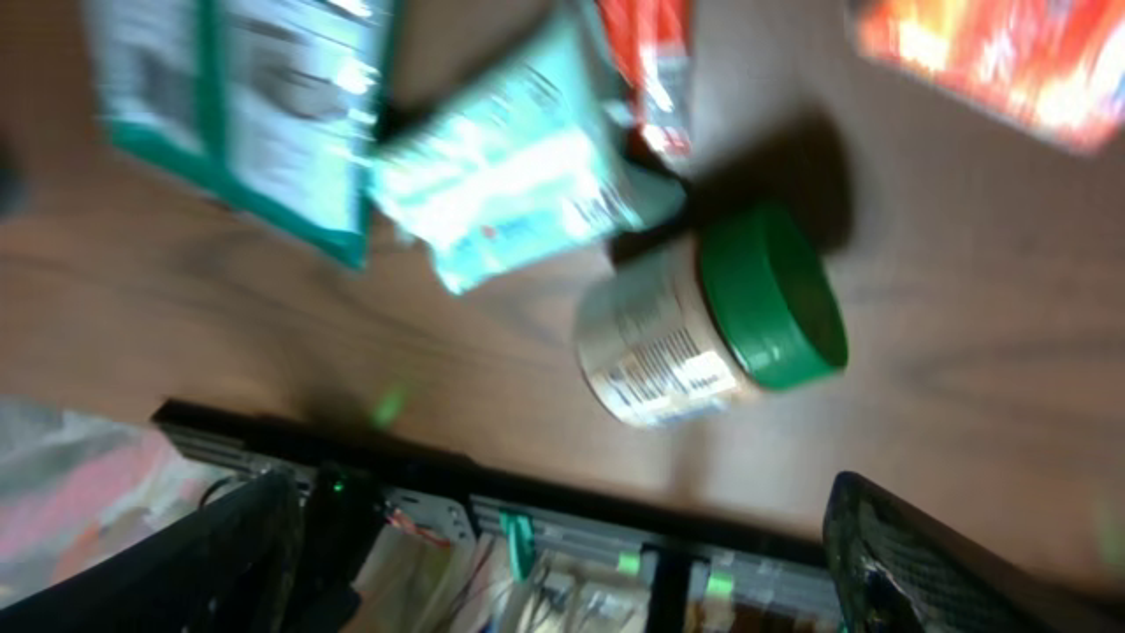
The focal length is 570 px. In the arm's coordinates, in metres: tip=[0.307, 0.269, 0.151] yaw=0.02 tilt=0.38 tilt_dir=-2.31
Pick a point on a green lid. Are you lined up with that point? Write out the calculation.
Green lid: at (767, 291)
Going straight down, the gripper lands at: (673, 142)
Offset right in the image: about 0.039 m
Offset up in the image: about -0.023 m
Image right, in the arm's axes = (cos(yaw), sin(yaw)) = (cos(0.02), sin(0.02)) = (1.000, 0.020)
Image up, in the arm's axes = (-sin(yaw), cos(yaw)) = (-0.020, 1.000)
Move = offset right * image right + offset up * image up = 0.039 * (1.000, 0.020) + (-0.023) * (-0.020, 1.000) = (0.039, -0.022) m
Goal = tip + move = (0.307, 0.269) + (0.039, -0.022) = (0.346, 0.247) m
Distance to move = sqrt(0.039^2 + (-0.022)^2) = 0.045 m
Lined up (within 0.02 m)? 0.045 >= 0.02, so no
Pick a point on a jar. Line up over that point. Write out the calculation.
Jar: at (709, 331)
Going straight down, the gripper lands at: (673, 142)
Offset right in the image: about 0.023 m
Offset up in the image: about -0.038 m
Image right, in the arm's axes = (cos(yaw), sin(yaw)) = (cos(0.02), sin(0.02)) = (1.000, 0.020)
Image up, in the arm's axes = (-sin(yaw), cos(yaw)) = (-0.020, 1.000)
Move = offset right * image right + offset up * image up = 0.023 * (1.000, 0.020) + (-0.038) * (-0.020, 1.000) = (0.024, -0.038) m
Goal = tip + move = (0.307, 0.269) + (0.024, -0.038) = (0.331, 0.231) m
Distance to move = sqrt(0.024^2 + (-0.038)^2) = 0.045 m
Lined up already (within 0.02 m)? 0.045 >= 0.02, so no
